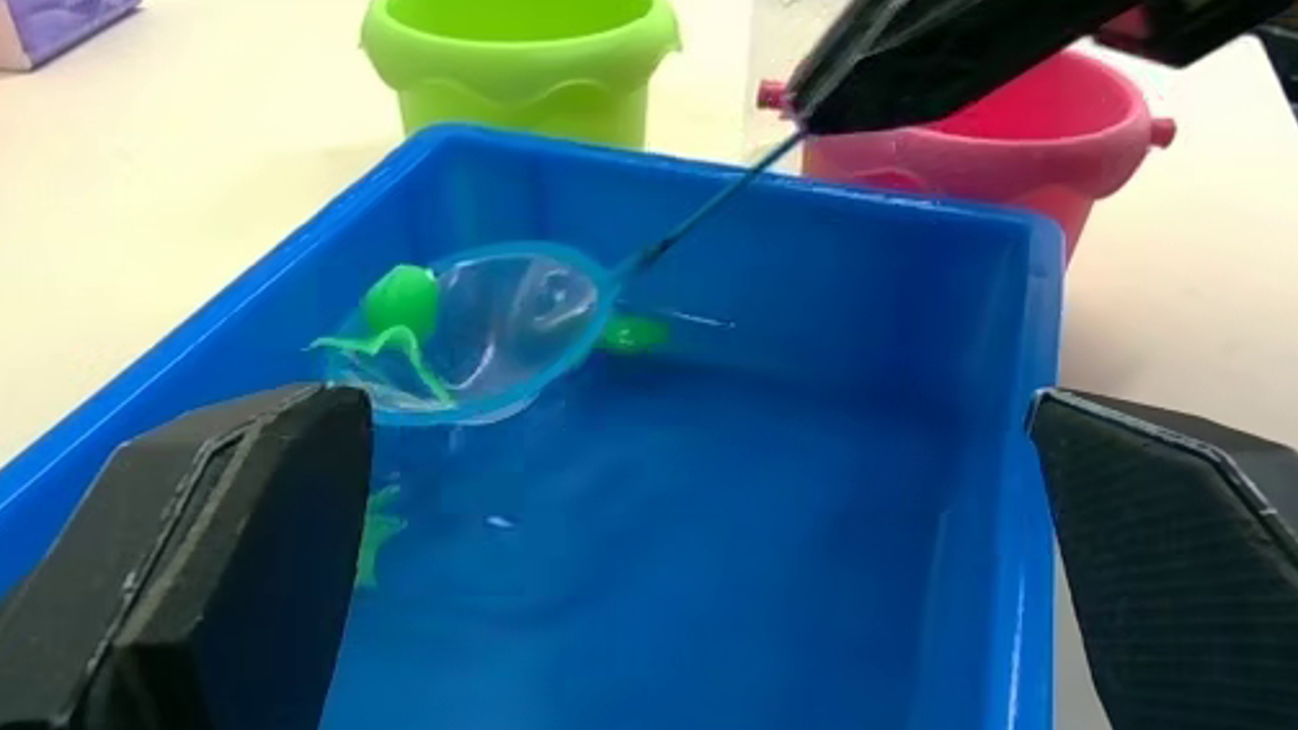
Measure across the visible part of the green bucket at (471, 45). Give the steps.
Physical size ≈ 11.0 cm
Edges: (361, 37), (662, 59)
Size in the image = √((662 − 361)² + (59 − 37)²) = 302 px
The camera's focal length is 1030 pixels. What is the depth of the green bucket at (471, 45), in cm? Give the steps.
Distance = focal length × physical size / size in the image = 1030 × 11.0 / 302 = 37.5 cm
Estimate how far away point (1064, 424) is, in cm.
9.5
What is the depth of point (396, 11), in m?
0.395
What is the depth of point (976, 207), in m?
0.275
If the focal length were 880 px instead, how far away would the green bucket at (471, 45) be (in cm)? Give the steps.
Distance = focal length × physical size / size in the image = 880 × 11.0 / 302 = 32.1 cm
